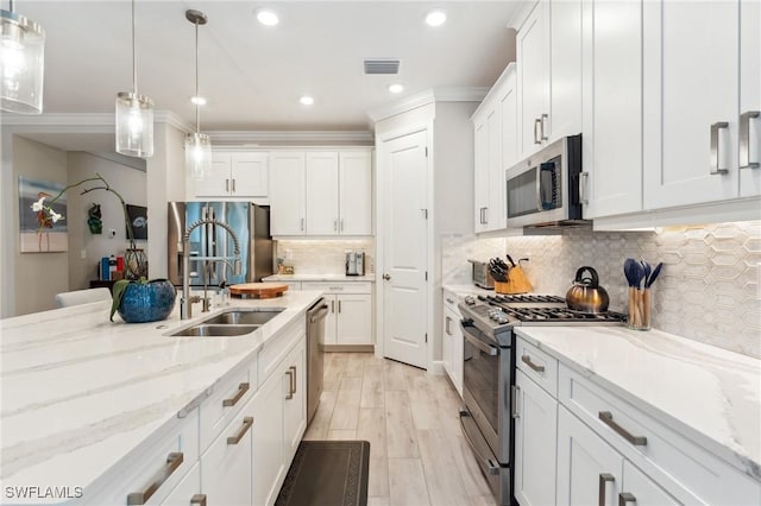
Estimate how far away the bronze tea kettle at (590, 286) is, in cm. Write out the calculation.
Endpoints: (587, 266), (587, 312)
Physical size ~ 24.2 cm
Apparent size = 312 - 266 = 46 px
Focal length ~ 360 px
Distance from the camera = focal length * physical size / apparent size = 360 * 24.2 / 46 = 189.4 cm
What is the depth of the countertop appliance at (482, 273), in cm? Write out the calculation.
Endpoints: (479, 260), (484, 289)
Physical size ~ 26.3 cm
Apparent size = sqrt((484 - 479)**2 + (289 - 260)**2) = 29 px
Distance from the camera = focal length * physical size / apparent size = 360 * 26.3 / 29 = 326.5 cm
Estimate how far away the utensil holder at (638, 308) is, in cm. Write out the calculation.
Endpoints: (639, 288), (639, 329)
Physical size ~ 17.9 cm
Apparent size = 329 - 288 = 41 px
Distance from the camera = focal length * physical size / apparent size = 360 * 17.9 / 41 = 157.2 cm
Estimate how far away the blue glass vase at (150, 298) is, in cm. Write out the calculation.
Endpoints: (119, 303), (175, 302)
Physical size ~ 25.3 cm
Apparent size = sqrt((175 - 119)**2 + (303 - 302)**2) = 56 px
Distance from the camera = focal length * physical size / apparent size = 360 * 25.3 / 56 = 162.6 cm
